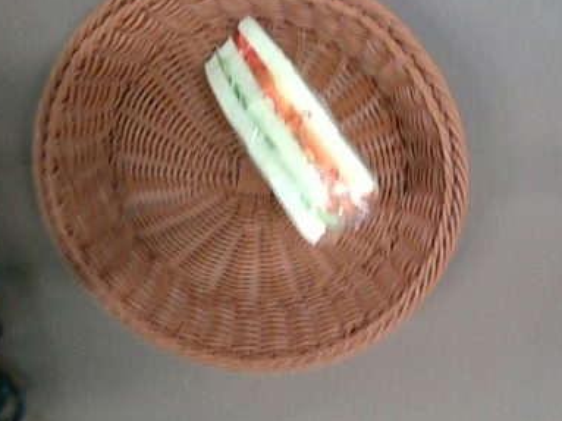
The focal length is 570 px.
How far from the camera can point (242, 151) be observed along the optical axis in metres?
0.422

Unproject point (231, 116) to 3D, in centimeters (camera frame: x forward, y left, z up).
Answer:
(36.4, 3.0, 5.8)

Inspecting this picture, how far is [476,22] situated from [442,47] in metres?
0.028

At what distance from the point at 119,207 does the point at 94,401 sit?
209 millimetres

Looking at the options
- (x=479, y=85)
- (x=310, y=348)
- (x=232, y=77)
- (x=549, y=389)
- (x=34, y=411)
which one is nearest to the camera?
(x=232, y=77)

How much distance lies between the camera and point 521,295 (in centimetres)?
46.9

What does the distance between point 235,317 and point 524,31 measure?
0.309m

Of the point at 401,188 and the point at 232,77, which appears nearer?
the point at 232,77

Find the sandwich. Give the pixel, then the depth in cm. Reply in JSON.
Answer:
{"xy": [288, 129], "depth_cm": 34.0}

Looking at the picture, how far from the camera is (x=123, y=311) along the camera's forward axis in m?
0.440

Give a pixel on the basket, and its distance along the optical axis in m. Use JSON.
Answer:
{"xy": [143, 225], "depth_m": 0.457}

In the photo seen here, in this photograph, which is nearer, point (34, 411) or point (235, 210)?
point (235, 210)

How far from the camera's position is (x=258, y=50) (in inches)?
14.23

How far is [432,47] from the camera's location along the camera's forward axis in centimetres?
40.3

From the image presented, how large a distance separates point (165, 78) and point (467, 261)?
0.276 meters

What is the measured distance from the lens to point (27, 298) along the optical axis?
504mm

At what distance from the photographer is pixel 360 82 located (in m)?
0.404

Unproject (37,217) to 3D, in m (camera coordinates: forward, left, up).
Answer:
(0.476, 0.194, -0.007)

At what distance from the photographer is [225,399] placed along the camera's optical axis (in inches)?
20.91
